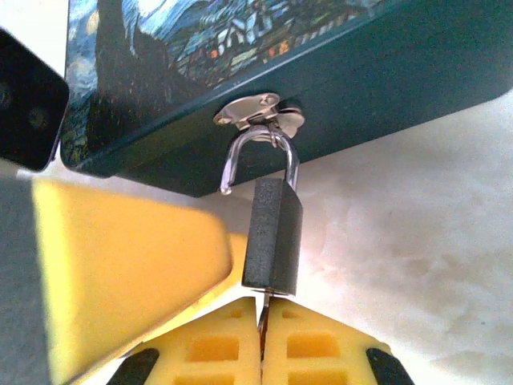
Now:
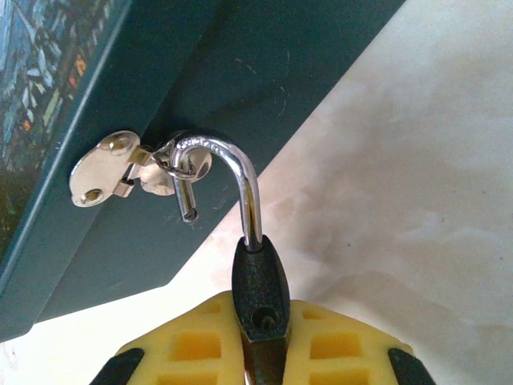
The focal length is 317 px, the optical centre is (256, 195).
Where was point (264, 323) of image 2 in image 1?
moved
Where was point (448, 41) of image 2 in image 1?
out of view
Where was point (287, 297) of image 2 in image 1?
on the gripper
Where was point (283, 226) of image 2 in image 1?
[411, 282]
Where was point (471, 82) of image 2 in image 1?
out of view
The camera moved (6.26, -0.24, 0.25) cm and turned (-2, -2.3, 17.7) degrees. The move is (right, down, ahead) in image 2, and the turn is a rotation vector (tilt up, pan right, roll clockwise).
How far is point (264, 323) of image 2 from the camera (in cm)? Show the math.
Same point in image 1: it moved, so can't triangulate
Depth by eye ≈ 7.6 cm
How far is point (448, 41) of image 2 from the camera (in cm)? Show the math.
Same point in image 1: out of view, so can't triangulate
Depth by eye ≈ 8.8 cm
